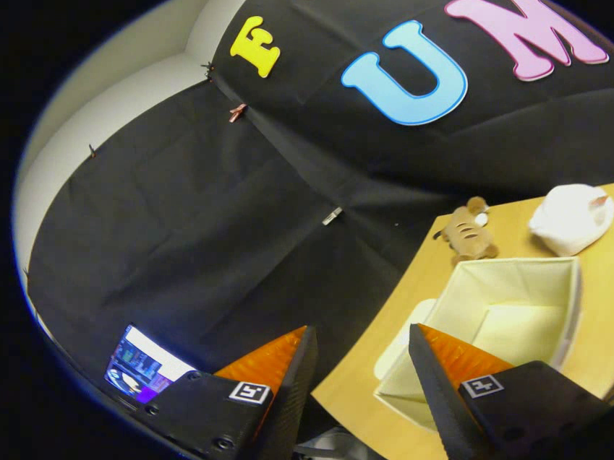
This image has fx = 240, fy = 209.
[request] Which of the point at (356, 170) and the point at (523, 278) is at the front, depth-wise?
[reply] the point at (523, 278)
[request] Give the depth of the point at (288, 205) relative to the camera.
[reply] 38.1 inches
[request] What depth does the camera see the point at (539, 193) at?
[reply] 16.2 inches
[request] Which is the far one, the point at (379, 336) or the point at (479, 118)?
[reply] the point at (379, 336)
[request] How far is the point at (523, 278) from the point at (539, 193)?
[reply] 16.4 inches
